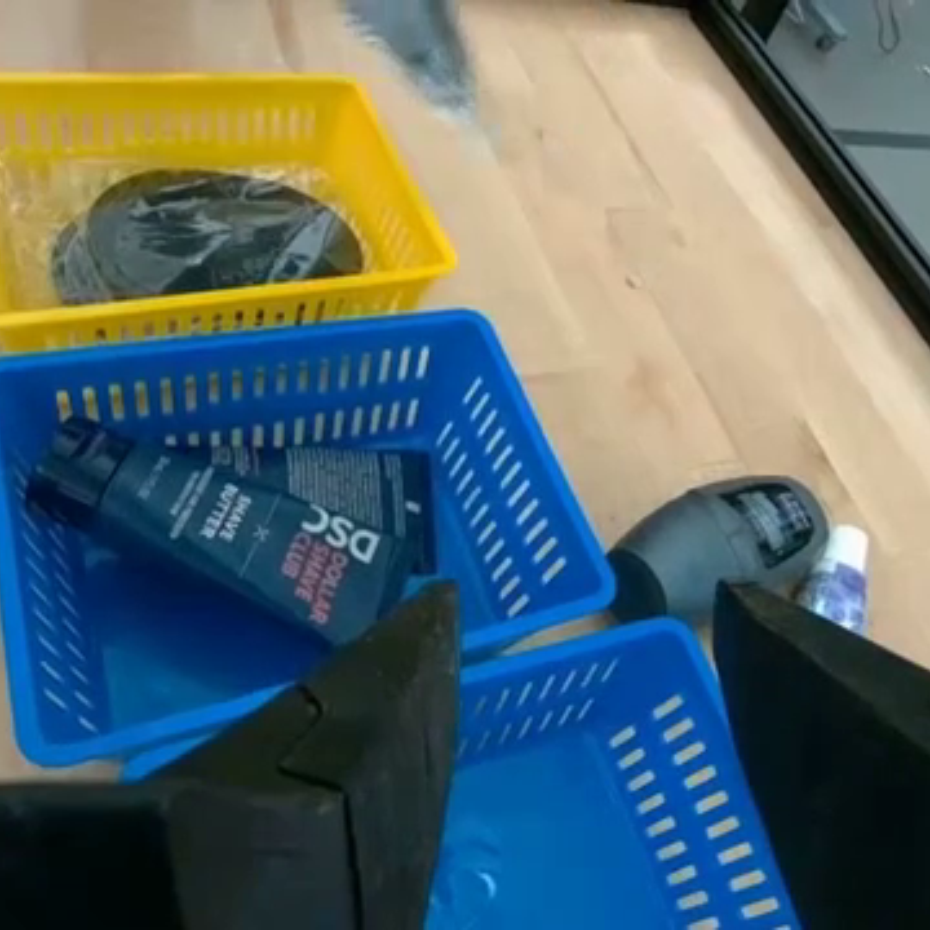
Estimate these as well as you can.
farther from the fingertips — the dark bottle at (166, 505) or the blue basket at (148, 660)?
a. the blue basket
b. the dark bottle
a
which way from the yellow basket at (238, 120) is the gripper in the image, left or right?
a. left
b. right
b
relative to the blue basket at (148, 660), is the yellow basket at (238, 120) down or up in the photo
a. down
b. up
b
Assess: does a 55 cm forward motion of the gripper take the fingertips past the yellow basket at (238, 120)?
a. Yes
b. No
a
